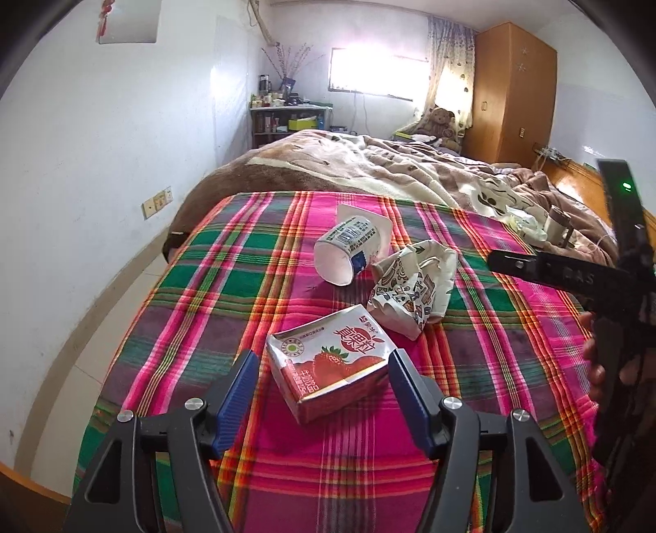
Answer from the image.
which nearer the white tipped-over cup vs the red strawberry milk carton: The red strawberry milk carton.
the white tipped-over cup longest dimension: 2.7 inches.
the plaid blanket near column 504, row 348 depth: 7.4 inches.
the white tipped-over cup width estimate: 1.7 inches.
